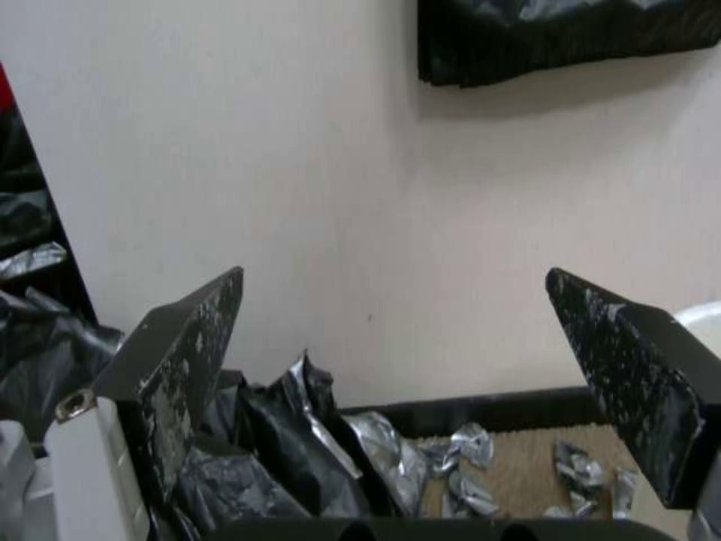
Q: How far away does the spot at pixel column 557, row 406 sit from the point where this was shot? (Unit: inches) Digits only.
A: 20.9
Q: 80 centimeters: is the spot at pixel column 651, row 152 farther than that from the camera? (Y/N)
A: N
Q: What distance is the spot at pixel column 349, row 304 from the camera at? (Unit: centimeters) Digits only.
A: 48.1
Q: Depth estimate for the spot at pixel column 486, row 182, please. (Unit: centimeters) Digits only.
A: 42.5
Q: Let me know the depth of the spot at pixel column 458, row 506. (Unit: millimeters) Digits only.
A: 471
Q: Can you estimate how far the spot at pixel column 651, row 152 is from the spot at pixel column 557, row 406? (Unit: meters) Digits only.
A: 0.278
